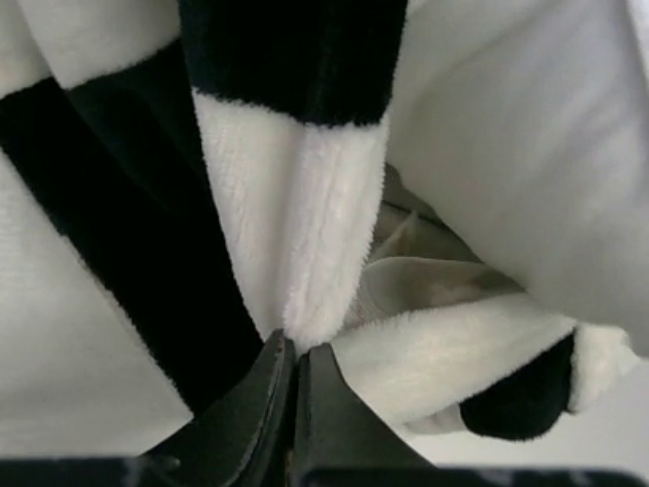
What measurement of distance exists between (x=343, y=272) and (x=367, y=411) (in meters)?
0.061

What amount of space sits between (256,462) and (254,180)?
0.305 ft

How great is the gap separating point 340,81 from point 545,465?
33.6 cm

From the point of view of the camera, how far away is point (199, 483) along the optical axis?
6.6 cm

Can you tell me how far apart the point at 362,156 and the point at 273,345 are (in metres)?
0.053

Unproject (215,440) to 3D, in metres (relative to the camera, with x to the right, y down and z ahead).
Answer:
(-0.015, 0.026, 0.083)

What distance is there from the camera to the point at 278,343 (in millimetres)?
131

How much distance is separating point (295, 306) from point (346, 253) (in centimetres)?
1.9

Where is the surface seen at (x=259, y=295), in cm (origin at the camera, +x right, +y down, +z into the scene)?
(-1.6, 1.3, 15.5)

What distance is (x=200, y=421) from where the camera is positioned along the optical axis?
3.58 inches

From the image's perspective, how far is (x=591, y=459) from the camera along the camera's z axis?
0.434 meters

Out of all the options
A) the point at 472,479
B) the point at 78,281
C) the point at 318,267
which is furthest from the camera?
the point at 78,281

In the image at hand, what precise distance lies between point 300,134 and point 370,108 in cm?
1.8

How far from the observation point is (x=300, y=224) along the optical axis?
0.152 metres

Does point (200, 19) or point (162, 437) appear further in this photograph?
point (162, 437)

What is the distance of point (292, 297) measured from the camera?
0.147 metres

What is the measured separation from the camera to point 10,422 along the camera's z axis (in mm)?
208

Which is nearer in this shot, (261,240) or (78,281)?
(261,240)

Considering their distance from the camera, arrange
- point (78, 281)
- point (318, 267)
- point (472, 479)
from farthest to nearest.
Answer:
point (78, 281) → point (318, 267) → point (472, 479)

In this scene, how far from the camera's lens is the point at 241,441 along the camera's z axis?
0.270 ft

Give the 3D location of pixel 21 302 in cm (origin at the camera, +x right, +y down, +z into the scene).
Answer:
(-10.4, 2.0, 21.3)

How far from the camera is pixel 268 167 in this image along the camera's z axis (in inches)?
6.21

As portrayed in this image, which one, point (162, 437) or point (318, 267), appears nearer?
point (318, 267)
